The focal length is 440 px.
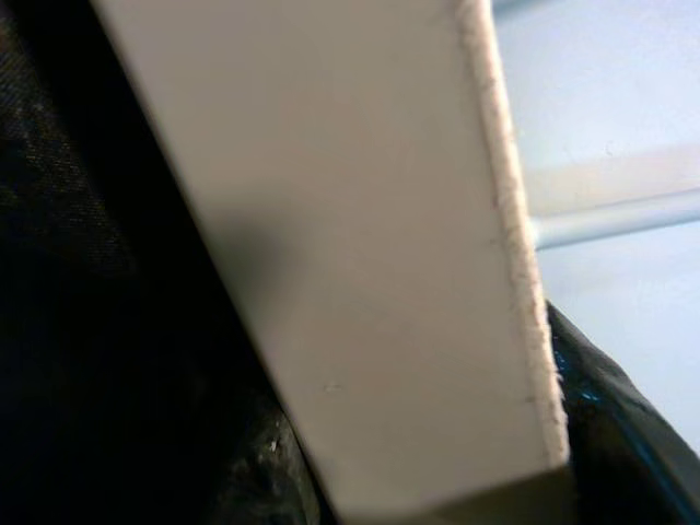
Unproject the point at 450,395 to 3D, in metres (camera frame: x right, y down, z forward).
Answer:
(0.013, 0.019, 0.060)

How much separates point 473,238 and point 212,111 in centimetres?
3.6

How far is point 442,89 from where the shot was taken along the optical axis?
0.052 meters

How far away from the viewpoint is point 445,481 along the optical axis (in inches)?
2.55

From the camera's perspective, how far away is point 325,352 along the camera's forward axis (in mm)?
61

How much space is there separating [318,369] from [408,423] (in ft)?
0.049

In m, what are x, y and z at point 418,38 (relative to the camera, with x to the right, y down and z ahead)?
(0.008, -0.025, 0.050)

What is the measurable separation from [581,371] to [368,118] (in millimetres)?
44

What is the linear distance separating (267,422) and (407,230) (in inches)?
1.32

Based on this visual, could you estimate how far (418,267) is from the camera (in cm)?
5.6

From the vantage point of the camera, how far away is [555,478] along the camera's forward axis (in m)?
0.063

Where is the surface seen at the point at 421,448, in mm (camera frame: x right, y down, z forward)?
(10, 28, 64)

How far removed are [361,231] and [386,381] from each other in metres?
0.021

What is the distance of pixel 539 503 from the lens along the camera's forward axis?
64 millimetres

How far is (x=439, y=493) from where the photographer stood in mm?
66

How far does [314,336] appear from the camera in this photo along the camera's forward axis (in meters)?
0.060

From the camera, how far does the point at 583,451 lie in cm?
6.1
